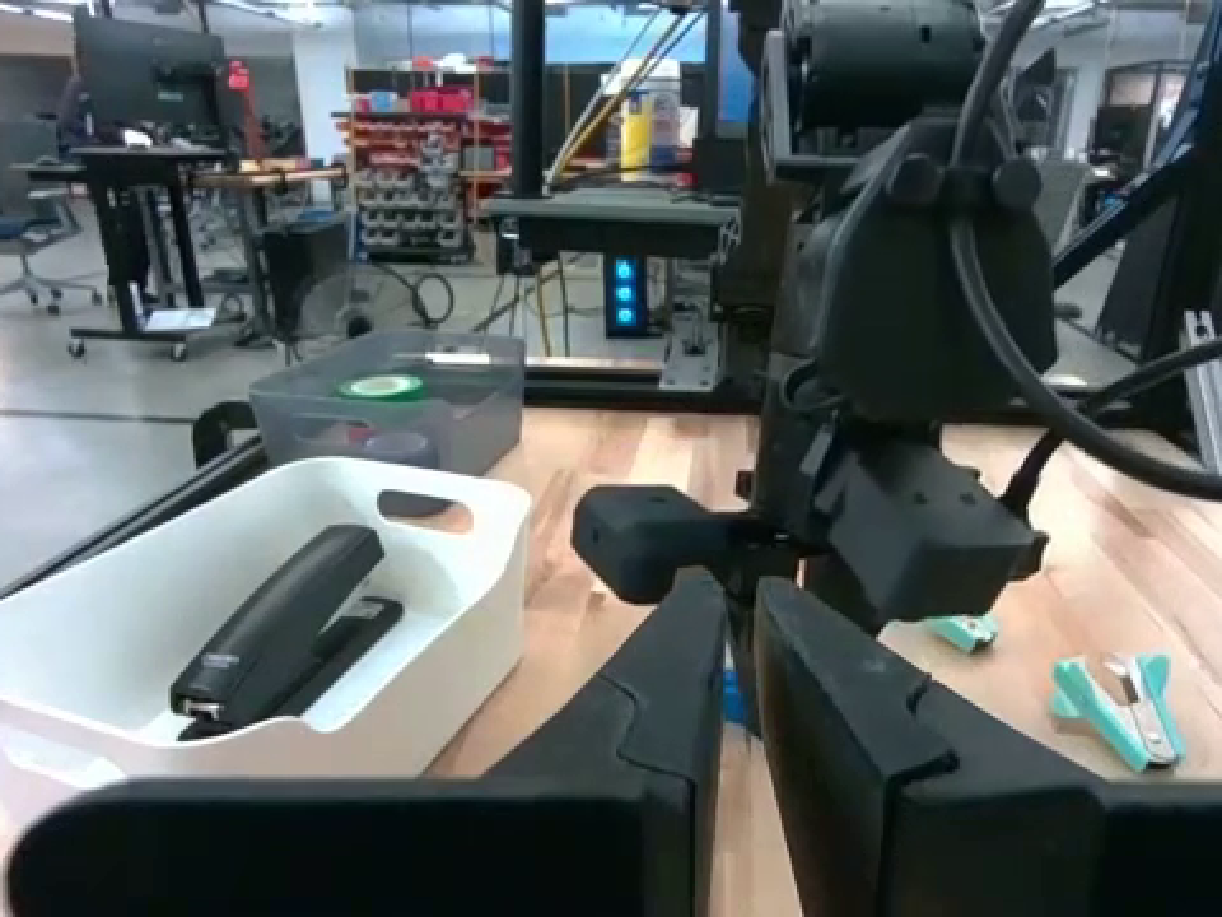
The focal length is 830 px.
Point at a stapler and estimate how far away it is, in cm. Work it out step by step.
Location: (309, 622)
Edges: (246, 602), (327, 687)
Apparent size = √((327 − 246)² + (687 − 602)²) = 117 px
Actual size ≈ 5.4 cm
Distance = focal length × actual size / apparent size = 830 × 5.4 / 117 = 38.3 cm
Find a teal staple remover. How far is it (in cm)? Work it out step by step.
Location: (1134, 724)
Edges: (1058, 717), (1170, 710)
Apparent size = √((1170 − 1058)² + (717 − 710)²) = 112 px
Actual size ≈ 5.0 cm
Distance = focal length × actual size / apparent size = 830 × 5.0 / 112 = 37.1 cm
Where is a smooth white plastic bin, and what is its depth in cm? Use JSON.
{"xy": [54, 666], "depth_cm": 30.0}
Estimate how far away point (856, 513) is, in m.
0.246
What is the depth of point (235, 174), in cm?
303.2
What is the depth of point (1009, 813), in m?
0.044
